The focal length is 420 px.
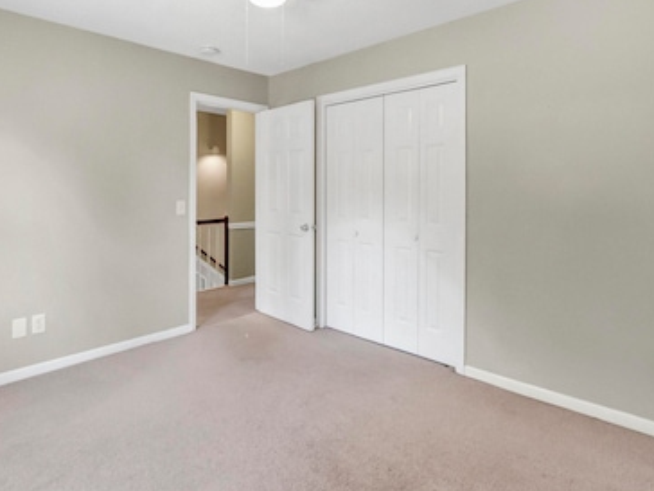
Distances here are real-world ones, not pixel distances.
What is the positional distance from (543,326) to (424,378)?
0.85m

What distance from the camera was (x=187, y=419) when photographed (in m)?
2.51

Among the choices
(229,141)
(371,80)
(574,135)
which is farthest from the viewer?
(229,141)

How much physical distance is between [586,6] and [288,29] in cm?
192

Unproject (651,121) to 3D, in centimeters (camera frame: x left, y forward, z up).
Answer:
(-171, 226, 68)

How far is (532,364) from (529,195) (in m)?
1.06

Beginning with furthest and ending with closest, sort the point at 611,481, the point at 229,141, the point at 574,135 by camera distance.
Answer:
the point at 229,141, the point at 574,135, the point at 611,481

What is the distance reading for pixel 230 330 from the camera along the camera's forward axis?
3.99m

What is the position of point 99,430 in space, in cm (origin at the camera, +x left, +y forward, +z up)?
(124, 238, -97)

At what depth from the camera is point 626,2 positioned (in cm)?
224

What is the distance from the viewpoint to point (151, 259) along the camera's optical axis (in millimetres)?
3558

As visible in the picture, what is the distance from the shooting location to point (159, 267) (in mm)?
3615

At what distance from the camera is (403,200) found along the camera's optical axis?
3362 mm

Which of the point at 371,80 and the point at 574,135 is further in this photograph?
the point at 371,80

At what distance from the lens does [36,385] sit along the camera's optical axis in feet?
9.35

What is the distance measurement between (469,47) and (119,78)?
268cm

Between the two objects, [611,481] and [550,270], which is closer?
[611,481]

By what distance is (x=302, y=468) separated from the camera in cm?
213

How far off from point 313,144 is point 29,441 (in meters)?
2.86

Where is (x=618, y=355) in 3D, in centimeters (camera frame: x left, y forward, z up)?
(-160, 253, -57)

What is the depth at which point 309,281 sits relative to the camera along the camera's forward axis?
3963 mm

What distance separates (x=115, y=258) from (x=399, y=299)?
7.53ft
